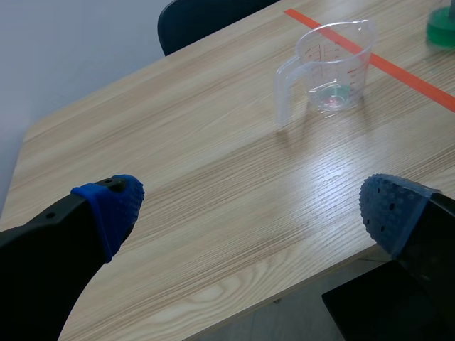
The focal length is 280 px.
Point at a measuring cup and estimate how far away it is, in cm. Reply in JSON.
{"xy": [332, 81], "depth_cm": 34.2}
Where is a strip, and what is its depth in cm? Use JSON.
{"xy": [422, 87], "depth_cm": 36.6}
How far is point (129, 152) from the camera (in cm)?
47.1
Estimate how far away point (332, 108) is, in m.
0.38
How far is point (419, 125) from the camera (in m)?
0.33
